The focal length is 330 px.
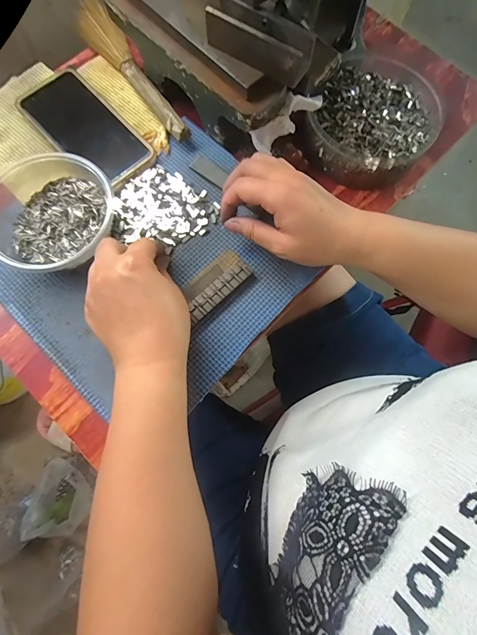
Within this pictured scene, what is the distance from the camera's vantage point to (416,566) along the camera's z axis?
0.148m

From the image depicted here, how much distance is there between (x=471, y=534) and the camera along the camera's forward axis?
15.2 centimetres

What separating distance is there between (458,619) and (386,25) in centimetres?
58.9

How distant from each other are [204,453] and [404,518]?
0.903ft

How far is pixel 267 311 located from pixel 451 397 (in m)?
0.168

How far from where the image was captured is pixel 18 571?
30.55 inches

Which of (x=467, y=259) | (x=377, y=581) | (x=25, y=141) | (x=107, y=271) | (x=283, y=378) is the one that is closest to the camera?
(x=377, y=581)

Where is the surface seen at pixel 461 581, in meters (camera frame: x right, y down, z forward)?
(0.093, 0.110, 0.139)

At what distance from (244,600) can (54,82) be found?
596mm

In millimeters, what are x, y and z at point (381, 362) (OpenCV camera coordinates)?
(185, 59, 433)

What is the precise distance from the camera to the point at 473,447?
7.03 inches

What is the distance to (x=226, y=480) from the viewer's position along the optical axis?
0.400m

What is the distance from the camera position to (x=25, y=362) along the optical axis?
315 millimetres

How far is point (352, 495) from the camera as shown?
0.603 ft

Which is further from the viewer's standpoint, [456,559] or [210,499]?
[210,499]

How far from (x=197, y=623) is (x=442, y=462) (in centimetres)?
18.2

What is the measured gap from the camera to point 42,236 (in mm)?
312

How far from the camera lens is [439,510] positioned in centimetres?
16.4

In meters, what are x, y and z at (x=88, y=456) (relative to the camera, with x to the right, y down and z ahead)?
(-0.132, 0.123, 0.295)

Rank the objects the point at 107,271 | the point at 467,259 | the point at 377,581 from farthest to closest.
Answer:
the point at 467,259
the point at 107,271
the point at 377,581

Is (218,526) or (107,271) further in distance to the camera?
(218,526)

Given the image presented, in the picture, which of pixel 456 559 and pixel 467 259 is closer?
pixel 456 559

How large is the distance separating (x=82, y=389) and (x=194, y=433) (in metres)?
0.159
